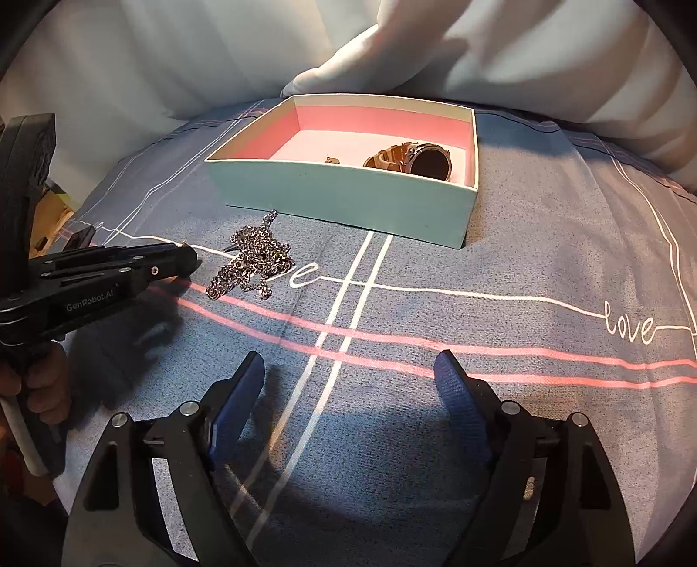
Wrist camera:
viewer distance to point (298, 238): 17.8 centimeters
front-most of point (178, 383), point (560, 182): point (178, 383)
point (421, 116) depth from viewpoint: 22.2 centimeters
true distance point (352, 141) to point (373, 244): 14.8 centimeters
nearer the camera, point (279, 249) or point (352, 141): point (279, 249)
Euclidean point (298, 238)–point (421, 116): 17.6 centimeters
viewer distance to point (373, 244): 17.0 centimeters
